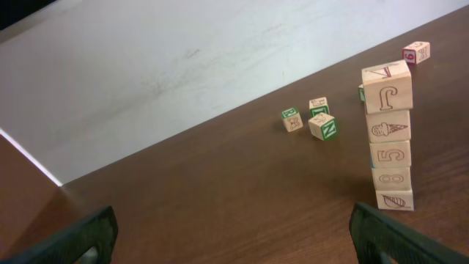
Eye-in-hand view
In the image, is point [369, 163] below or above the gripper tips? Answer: In the image, point [369, 163] is above the gripper tips.
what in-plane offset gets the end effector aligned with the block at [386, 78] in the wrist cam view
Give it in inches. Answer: It needs 4.4 in to the right and 1.2 in up.
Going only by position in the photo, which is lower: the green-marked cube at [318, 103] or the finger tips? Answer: In the photo, the finger tips appear lower than the green-marked cube at [318, 103].
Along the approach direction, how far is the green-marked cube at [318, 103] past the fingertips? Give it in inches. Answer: Looks like 13.0 in.
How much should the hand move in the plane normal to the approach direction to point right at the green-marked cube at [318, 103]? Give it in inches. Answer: To line the gripper up with the green-marked cube at [318, 103] in its own frame, it should move 5.8 in to the right and 2.6 in down.
